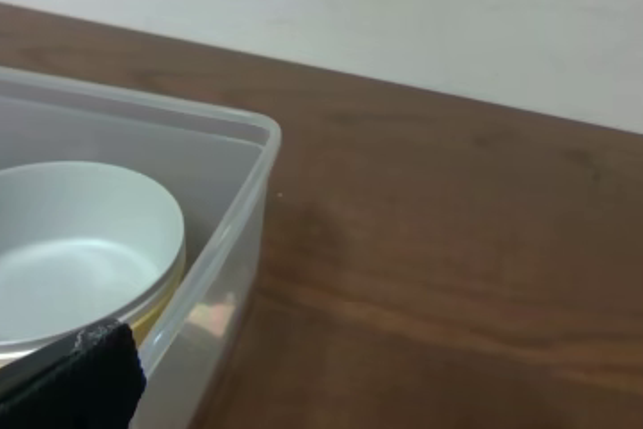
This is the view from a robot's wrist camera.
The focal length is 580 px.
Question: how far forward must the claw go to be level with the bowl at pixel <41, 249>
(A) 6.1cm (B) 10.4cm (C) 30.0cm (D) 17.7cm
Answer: (D) 17.7cm

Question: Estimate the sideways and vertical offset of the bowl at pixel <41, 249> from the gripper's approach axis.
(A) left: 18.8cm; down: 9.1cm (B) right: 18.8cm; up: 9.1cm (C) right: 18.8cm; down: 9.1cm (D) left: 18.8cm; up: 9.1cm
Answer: (A) left: 18.8cm; down: 9.1cm

